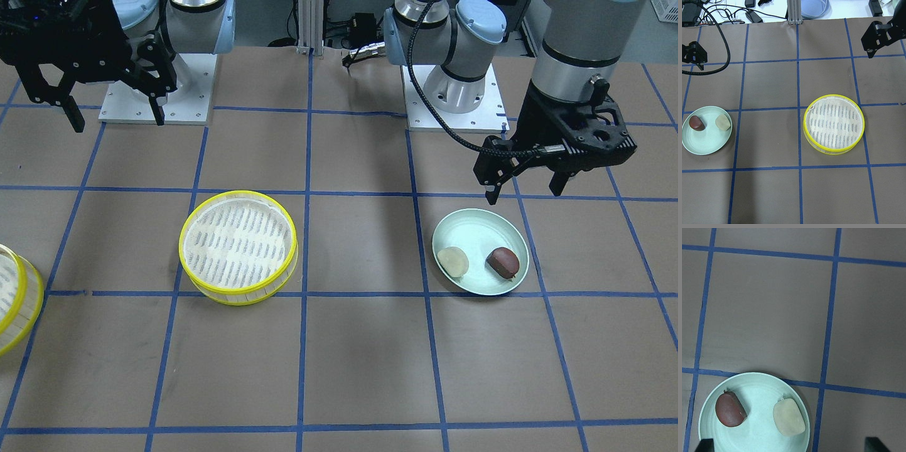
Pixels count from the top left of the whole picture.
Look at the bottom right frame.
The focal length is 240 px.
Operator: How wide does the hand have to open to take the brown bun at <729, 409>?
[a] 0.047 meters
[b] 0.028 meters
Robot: [a] 0.047 meters
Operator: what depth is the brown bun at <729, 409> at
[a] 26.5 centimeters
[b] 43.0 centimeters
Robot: [b] 43.0 centimeters
